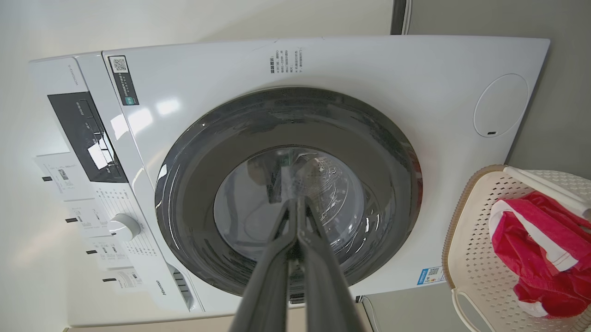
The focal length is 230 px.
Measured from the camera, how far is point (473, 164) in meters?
0.44

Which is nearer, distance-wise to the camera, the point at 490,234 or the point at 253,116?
the point at 253,116

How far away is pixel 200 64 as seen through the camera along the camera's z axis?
0.28m

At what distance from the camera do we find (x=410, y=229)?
1.496 feet

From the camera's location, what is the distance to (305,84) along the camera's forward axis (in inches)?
11.98

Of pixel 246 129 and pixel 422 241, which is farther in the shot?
pixel 422 241

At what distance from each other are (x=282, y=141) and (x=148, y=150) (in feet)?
0.68

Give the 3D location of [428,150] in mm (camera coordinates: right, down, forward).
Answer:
(241, -26, 401)

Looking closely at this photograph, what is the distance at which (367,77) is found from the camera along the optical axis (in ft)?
1.02

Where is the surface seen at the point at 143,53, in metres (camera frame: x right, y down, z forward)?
(-0.189, -0.140, 0.271)

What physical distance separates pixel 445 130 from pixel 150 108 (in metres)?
0.47

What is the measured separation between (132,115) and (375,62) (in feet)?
1.13

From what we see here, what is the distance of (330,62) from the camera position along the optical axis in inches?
11.59

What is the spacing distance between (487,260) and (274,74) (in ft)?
1.90

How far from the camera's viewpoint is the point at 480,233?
17.62 inches

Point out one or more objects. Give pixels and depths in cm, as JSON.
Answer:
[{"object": "laundry basket", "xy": [470, 258], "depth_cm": 47.6}]

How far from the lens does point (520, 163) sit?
1.451ft
